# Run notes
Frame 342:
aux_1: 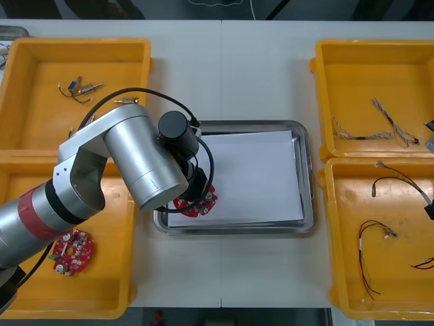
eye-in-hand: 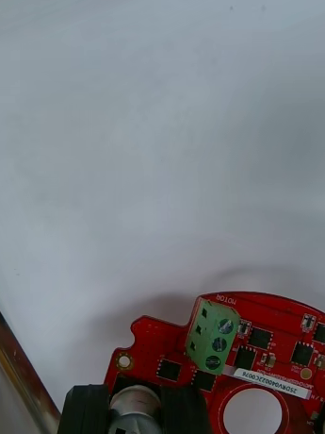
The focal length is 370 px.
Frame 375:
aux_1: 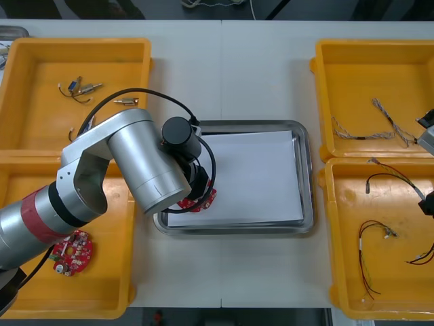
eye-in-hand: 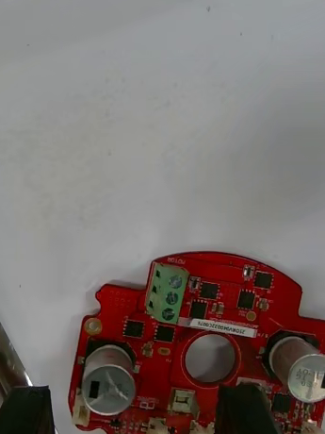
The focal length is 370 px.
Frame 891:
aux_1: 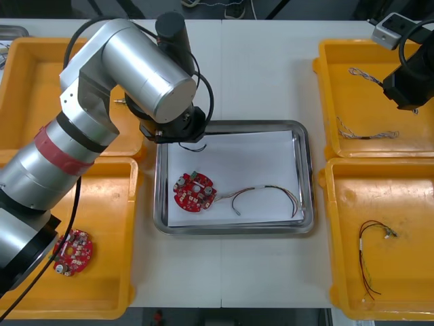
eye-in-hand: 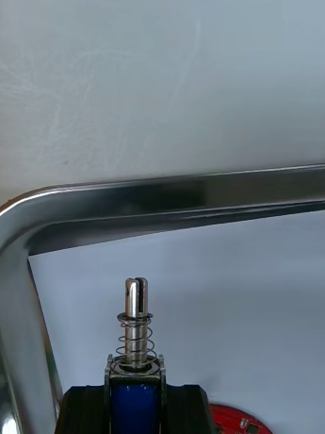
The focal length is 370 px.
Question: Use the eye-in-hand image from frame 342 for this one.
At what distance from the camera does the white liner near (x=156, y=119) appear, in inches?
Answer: 4.6

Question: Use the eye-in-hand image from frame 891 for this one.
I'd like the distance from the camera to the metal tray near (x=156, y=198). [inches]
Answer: 5.0

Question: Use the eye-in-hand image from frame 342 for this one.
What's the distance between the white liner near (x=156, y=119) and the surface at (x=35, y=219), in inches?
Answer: 2.0

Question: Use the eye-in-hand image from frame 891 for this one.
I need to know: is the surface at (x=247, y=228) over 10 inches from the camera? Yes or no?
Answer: No

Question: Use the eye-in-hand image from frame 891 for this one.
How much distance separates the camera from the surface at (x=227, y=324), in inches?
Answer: 6.9

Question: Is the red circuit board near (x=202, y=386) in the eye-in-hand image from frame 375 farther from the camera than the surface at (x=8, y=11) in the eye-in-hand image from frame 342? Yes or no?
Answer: Yes

